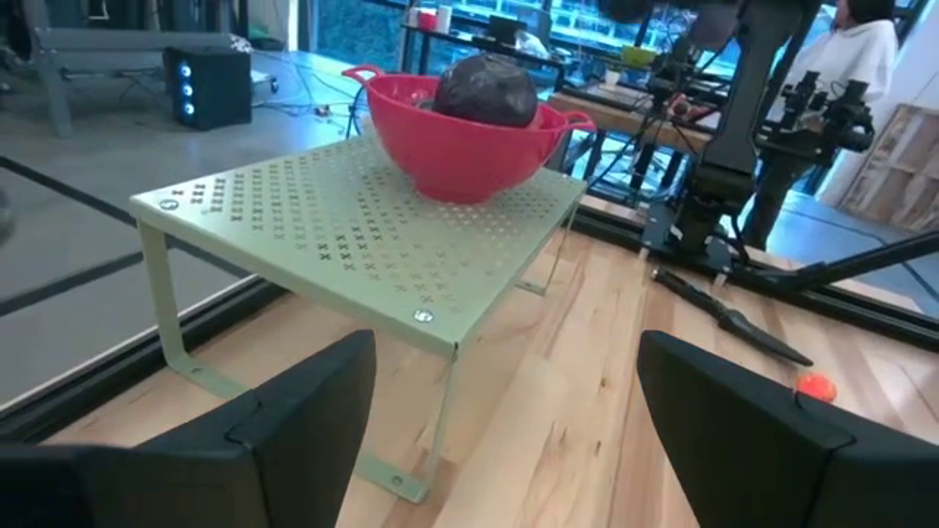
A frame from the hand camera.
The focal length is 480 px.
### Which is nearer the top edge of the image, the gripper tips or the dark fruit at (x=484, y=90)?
the dark fruit at (x=484, y=90)

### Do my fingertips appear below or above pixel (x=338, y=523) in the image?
above

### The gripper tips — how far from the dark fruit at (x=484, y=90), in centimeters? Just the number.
21.5

